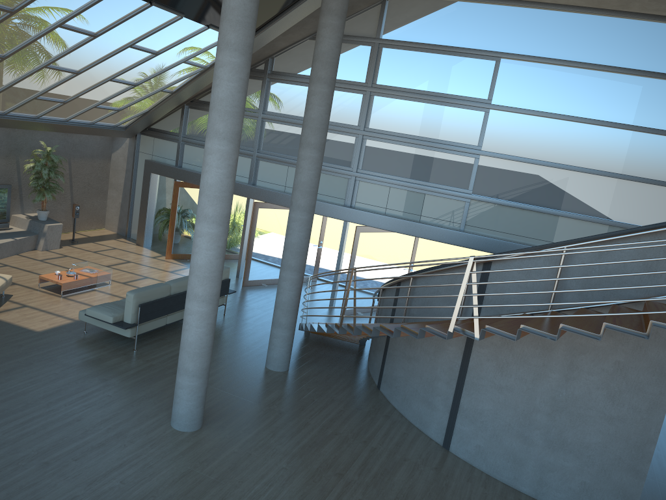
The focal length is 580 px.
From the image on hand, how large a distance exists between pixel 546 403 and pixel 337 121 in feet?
25.3

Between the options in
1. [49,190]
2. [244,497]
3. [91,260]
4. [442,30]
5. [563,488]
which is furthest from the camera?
[49,190]

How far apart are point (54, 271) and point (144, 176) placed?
3.94 metres

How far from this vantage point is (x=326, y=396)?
8.45 metres

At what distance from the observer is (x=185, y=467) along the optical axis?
6.19 meters

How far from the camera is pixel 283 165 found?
42.8 feet

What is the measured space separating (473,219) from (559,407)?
563cm

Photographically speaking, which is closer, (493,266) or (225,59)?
(225,59)

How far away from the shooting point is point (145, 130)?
15.2 m

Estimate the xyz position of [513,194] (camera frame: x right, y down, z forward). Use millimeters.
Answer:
(3543, -1079, 11324)

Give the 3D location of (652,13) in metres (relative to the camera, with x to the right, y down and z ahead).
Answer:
(6.39, -4.72, 11.53)

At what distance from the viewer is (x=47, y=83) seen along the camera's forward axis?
10.8 metres

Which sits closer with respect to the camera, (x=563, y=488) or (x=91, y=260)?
(x=563, y=488)

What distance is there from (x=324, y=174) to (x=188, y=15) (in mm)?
4310

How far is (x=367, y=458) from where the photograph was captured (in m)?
7.00

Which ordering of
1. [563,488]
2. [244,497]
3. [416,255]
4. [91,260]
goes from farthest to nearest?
[416,255] > [91,260] > [563,488] > [244,497]

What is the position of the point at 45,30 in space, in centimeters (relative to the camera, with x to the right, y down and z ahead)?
(-444, -337, 889)

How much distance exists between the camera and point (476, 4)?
11065mm

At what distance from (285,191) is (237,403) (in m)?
6.30

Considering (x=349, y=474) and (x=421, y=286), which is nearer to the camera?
(x=421, y=286)

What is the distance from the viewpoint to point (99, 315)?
8.70 metres

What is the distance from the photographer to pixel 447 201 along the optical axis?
11722 millimetres

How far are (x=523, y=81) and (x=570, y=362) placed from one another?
6463 mm
